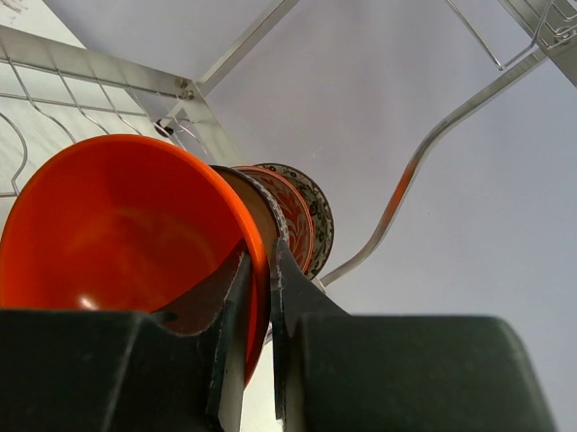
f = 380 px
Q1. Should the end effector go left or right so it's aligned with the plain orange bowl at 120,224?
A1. left

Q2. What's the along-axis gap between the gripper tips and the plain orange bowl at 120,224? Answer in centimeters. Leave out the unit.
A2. 1.7

